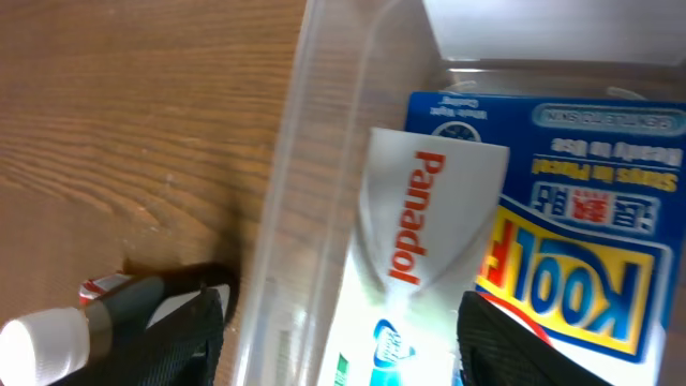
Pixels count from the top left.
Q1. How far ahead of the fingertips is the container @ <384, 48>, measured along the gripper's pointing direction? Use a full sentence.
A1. The along-axis distance from the fingertips to the container @ <384, 48> works out to 68 millimeters.

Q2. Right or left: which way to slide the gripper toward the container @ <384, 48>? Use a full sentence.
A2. With respect to the fingers, the container @ <384, 48> is located on the right.

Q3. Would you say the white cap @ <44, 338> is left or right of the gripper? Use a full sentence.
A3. To line up with the white cap @ <44, 338>, the gripper must shift left.

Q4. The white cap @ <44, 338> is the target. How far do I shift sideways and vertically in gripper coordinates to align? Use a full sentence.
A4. The alignment correction needed for the white cap @ <44, 338> in gripper coordinates is 119 millimeters to the left and 40 millimeters down.

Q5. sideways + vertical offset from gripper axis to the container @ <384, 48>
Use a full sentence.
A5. To line the gripper up with the container @ <384, 48> in its own frame, it should move 16 millimeters to the right and 66 millimeters up.

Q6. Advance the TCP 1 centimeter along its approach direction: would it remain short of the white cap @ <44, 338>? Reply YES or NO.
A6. YES

